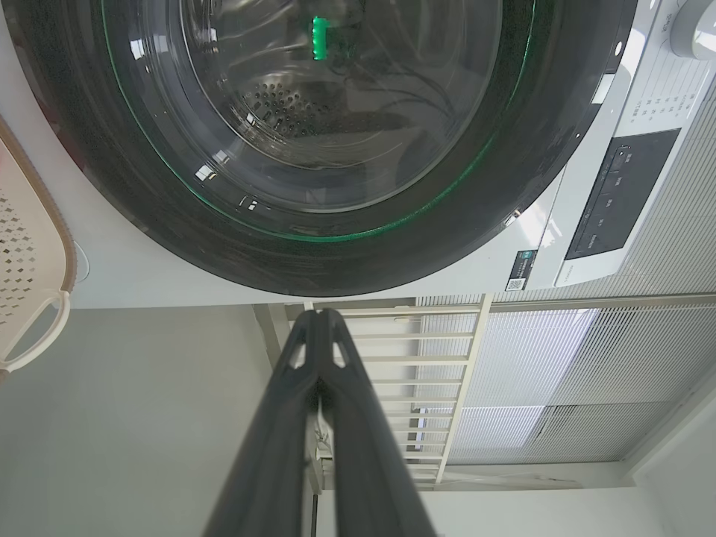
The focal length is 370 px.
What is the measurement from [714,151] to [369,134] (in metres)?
1.671

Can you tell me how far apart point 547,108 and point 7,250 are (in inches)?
23.56

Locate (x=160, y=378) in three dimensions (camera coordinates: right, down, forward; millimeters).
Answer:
(-505, 282, 865)

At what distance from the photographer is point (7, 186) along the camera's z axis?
34.6cm

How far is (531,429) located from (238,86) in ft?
8.725

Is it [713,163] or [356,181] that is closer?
[356,181]

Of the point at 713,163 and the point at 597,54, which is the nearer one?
the point at 597,54

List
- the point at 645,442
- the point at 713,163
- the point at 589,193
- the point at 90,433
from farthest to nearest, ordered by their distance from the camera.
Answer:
1. the point at 645,442
2. the point at 713,163
3. the point at 90,433
4. the point at 589,193

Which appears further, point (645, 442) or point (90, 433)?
point (645, 442)

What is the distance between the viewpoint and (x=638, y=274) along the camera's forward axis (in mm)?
1709

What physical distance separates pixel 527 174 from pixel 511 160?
19mm

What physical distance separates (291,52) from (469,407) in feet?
7.555

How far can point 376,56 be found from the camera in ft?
1.192

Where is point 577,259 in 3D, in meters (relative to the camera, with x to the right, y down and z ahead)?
(0.247, -0.010, 0.432)

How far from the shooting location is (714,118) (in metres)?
1.348

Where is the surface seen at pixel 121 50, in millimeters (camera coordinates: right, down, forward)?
(-206, -193, 297)

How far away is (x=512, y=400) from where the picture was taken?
2221 mm

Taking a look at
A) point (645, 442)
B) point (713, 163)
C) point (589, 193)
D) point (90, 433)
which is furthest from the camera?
point (645, 442)

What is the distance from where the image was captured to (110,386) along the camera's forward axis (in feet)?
2.183

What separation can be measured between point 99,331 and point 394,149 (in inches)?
24.99

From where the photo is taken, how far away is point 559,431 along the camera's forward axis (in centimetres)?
238.4

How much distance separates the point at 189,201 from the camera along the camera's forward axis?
379 mm

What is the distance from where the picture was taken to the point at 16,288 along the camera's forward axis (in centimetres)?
40.2
